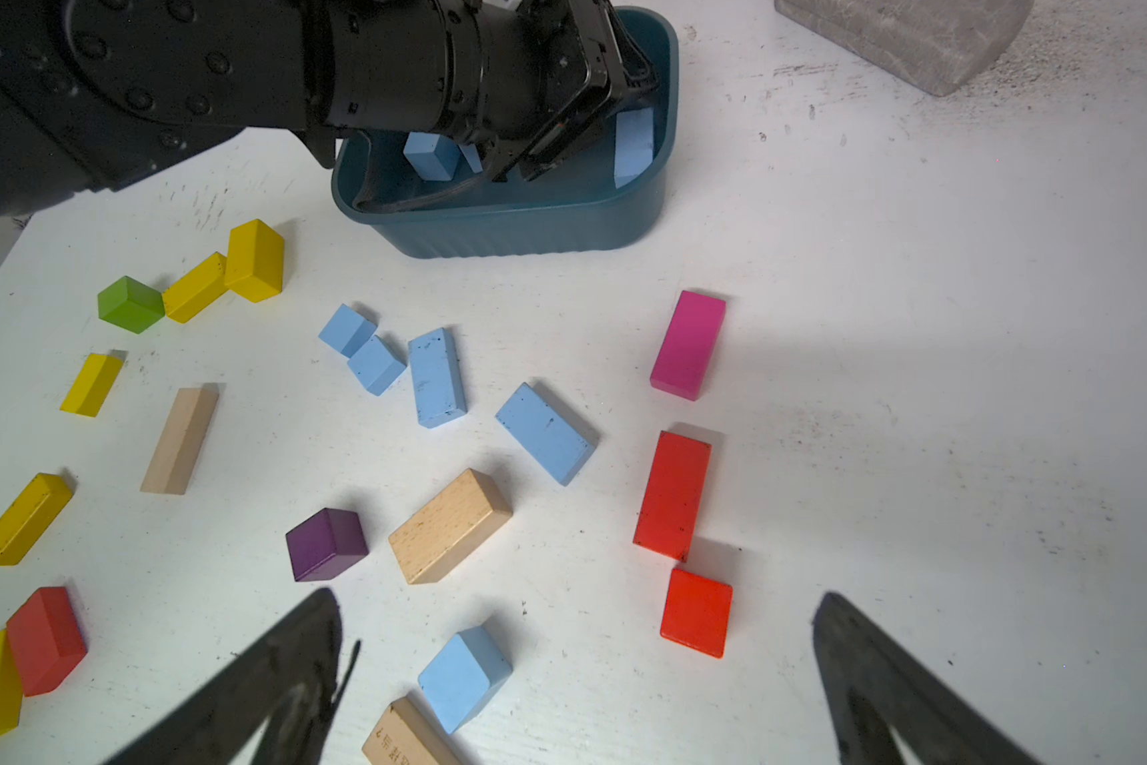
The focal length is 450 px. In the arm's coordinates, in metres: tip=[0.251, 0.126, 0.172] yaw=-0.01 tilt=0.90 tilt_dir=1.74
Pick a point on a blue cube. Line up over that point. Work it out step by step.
Blue cube: at (465, 677)
Going straight down, the gripper lands at: (650, 592)
Error right in the picture ≈ -0.092 m
Error up in the picture ≈ -0.036 m
Picture right, in the arm's axes = (cos(yaw), sin(yaw)) = (cos(-0.01), sin(-0.01)) = (1.000, -0.010)
Picture up, in the arm's axes = (-sin(yaw), cos(yaw)) = (0.010, 1.000)
Move = error right × picture right + error up × picture up = -0.092 × (1.000, -0.010) + (-0.036) × (0.010, 1.000) = (-0.092, -0.035) m
Goal = tip + move = (0.251, 0.126) + (-0.092, -0.035) = (0.159, 0.091) m
Length of the move = √((-0.092)² + (-0.035)²) = 0.098 m
Already lined up (within 0.02 m)? 0.098 ≥ 0.02, so no
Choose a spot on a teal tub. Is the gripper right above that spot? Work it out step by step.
Teal tub: at (511, 231)
Going straight down, the gripper lands at: (650, 592)
Error right in the picture ≈ -0.078 m
Error up in the picture ≈ 0.208 m
Picture right, in the arm's axes = (cos(yaw), sin(yaw)) = (cos(-0.01), sin(-0.01)) = (1.000, -0.010)
Picture up, in the arm's axes = (-sin(yaw), cos(yaw)) = (0.010, 1.000)
Move = error right × picture right + error up × picture up = -0.078 × (1.000, -0.010) + 0.208 × (0.010, 1.000) = (-0.076, 0.209) m
Goal = tip + move = (0.251, 0.126) + (-0.076, 0.209) = (0.175, 0.335) m
Length of the move = √((-0.076)² + 0.209²) = 0.222 m
Lined up (within 0.02 m)? 0.222 ≥ 0.02, so no
